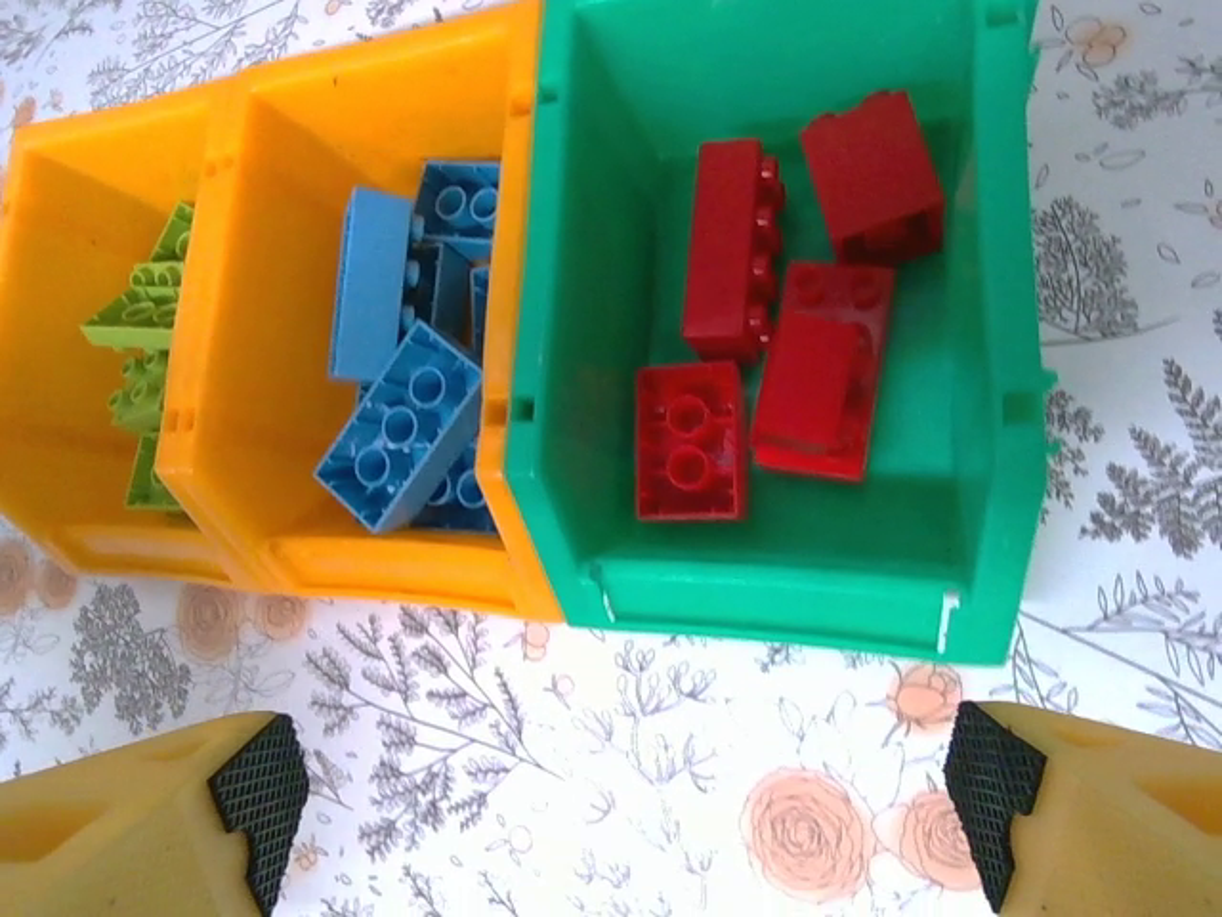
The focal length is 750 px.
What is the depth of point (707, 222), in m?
0.227
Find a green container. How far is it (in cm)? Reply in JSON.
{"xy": [655, 75], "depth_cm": 22.8}
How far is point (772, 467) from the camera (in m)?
0.225
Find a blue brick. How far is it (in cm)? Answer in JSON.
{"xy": [413, 425], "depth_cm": 24.8}
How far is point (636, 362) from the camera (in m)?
0.251
